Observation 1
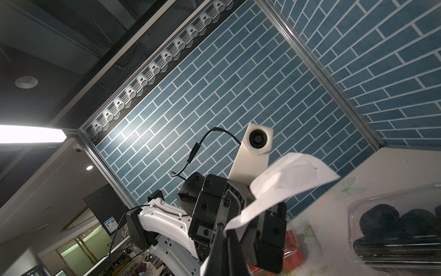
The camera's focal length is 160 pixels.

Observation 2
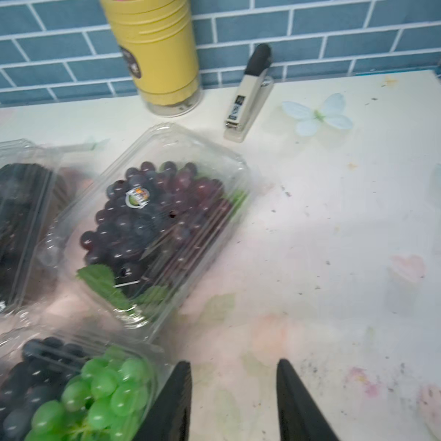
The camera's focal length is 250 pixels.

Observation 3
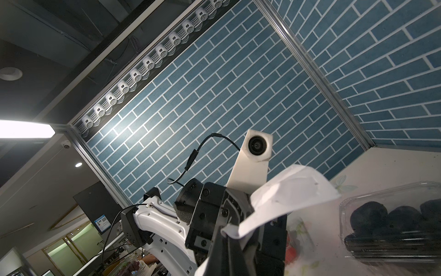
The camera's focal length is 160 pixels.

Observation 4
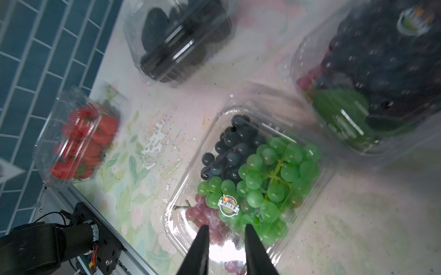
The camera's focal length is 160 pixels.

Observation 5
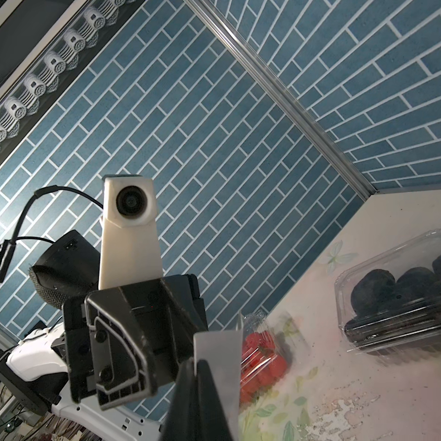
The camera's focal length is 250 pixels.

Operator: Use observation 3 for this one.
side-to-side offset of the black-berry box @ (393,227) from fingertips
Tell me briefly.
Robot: Close to 0.341 m to the right.
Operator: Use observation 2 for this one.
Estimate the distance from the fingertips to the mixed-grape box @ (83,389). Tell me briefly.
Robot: Approximately 0.158 m.
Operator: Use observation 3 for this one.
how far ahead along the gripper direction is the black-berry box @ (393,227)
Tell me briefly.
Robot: Close to 0.147 m.
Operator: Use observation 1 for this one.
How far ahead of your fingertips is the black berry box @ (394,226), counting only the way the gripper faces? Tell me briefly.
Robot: Approx. 0.152 m.
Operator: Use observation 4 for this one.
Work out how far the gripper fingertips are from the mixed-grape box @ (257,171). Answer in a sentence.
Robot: It measures 0.096 m.
